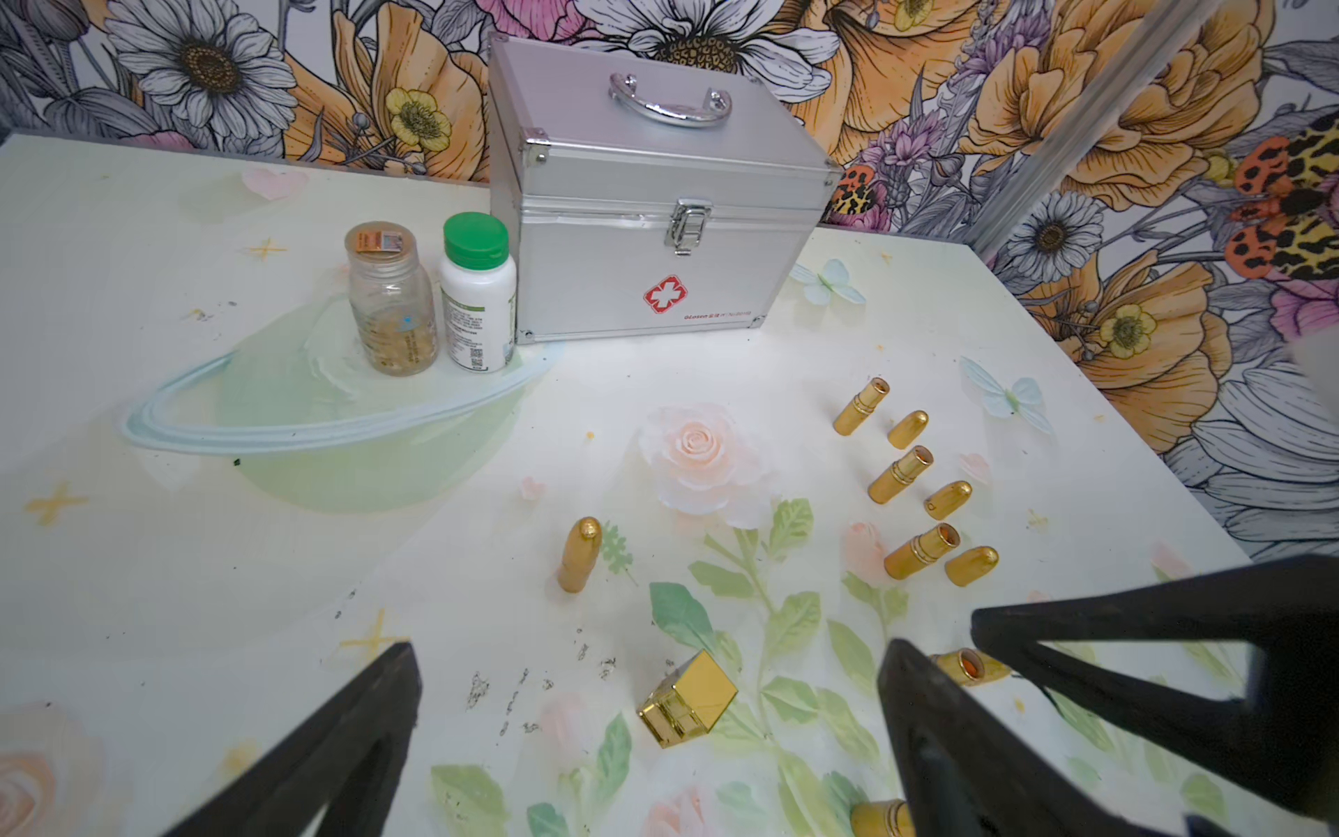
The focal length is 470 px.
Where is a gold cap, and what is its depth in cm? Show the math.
Location: (978, 559)
Edges: (949, 578), (995, 550)
Size in pixels = √((995 - 949)² + (578 - 550)²) = 54 px
Actual size ≈ 4.0 cm
Depth = focal length · actual size / size in pixels = 470 · 4.0 / 54 = 34.8 cm
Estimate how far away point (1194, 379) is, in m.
0.565
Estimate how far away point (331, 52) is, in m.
0.442
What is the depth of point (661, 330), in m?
0.447
